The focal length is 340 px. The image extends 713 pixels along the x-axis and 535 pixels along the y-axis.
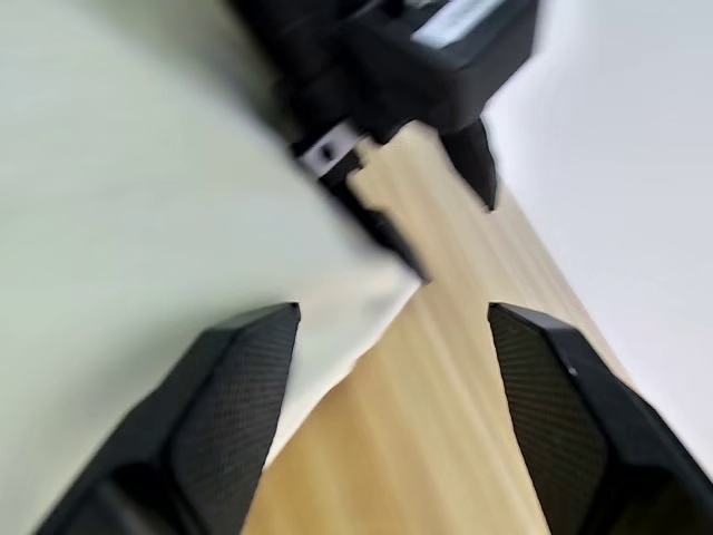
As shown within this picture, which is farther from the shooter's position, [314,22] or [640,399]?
[314,22]

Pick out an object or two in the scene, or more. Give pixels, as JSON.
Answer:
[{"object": "shirt", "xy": [135, 190]}]

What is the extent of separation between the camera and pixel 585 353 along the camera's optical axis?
6.5 cm

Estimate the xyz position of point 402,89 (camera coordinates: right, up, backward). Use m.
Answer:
(0.014, 0.069, -0.119)

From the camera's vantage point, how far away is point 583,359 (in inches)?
2.53

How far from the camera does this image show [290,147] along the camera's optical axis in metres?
0.165

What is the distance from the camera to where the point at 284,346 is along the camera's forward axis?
0.093 m

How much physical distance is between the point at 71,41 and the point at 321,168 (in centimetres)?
9.9

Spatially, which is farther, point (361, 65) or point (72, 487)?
point (361, 65)

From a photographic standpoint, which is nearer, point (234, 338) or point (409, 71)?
point (234, 338)

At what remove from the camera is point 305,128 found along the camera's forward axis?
16.2 centimetres

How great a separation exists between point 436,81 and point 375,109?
47 millimetres

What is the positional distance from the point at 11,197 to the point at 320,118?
112mm

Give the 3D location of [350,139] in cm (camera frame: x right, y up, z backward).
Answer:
(-0.5, 6.9, -15.8)

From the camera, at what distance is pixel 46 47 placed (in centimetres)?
11.1

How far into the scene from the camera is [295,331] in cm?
10.2

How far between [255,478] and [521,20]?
144 mm

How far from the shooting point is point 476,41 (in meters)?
0.100
